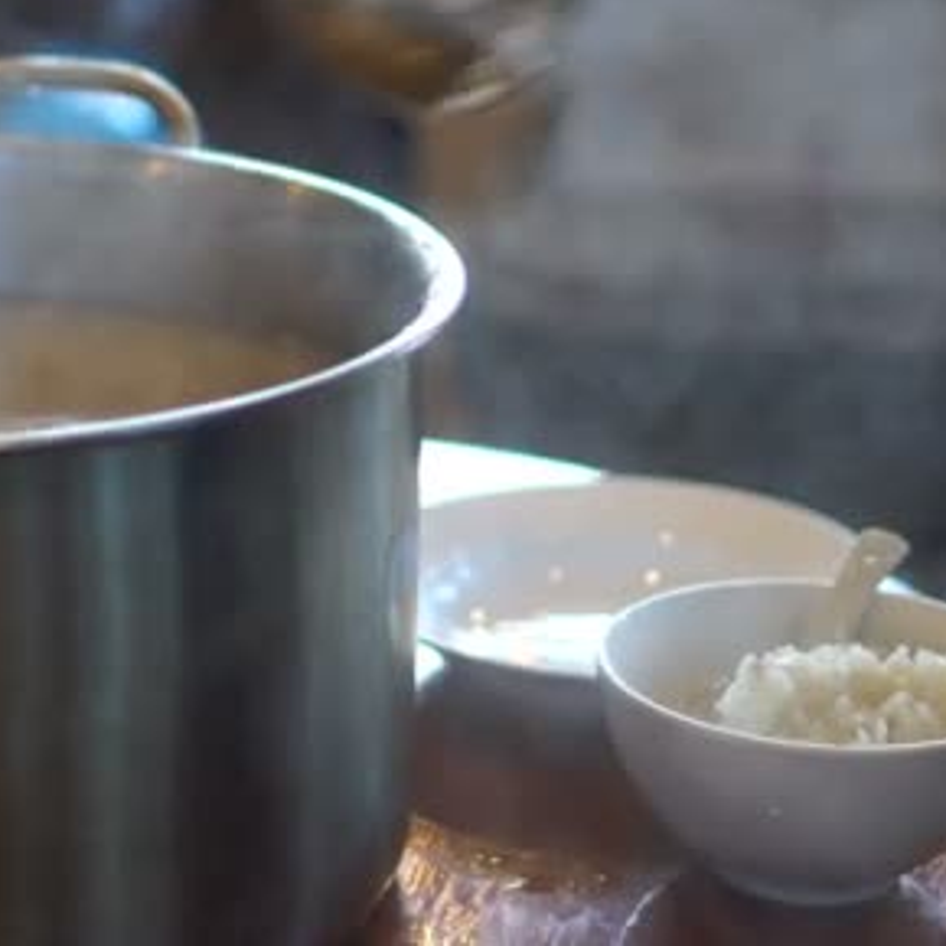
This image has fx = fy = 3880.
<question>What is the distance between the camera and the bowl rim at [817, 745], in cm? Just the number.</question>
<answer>108.4</answer>
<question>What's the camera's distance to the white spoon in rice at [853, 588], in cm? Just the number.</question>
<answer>118.4</answer>
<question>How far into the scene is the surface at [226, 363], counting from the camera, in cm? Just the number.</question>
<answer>119.6</answer>
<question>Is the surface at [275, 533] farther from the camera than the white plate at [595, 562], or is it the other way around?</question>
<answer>white plate at [595, 562]</answer>
